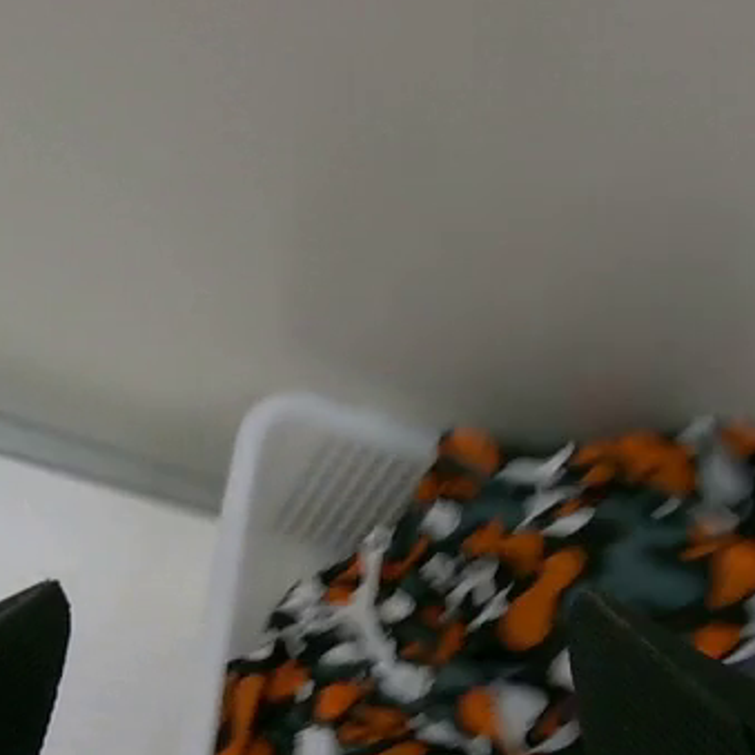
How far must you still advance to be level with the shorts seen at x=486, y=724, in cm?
I'd say 9.9 cm.
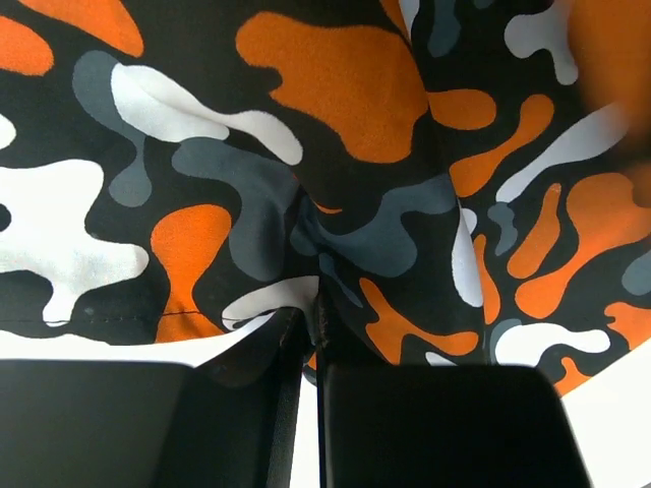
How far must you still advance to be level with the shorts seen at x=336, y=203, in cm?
I'd say 1.0 cm.
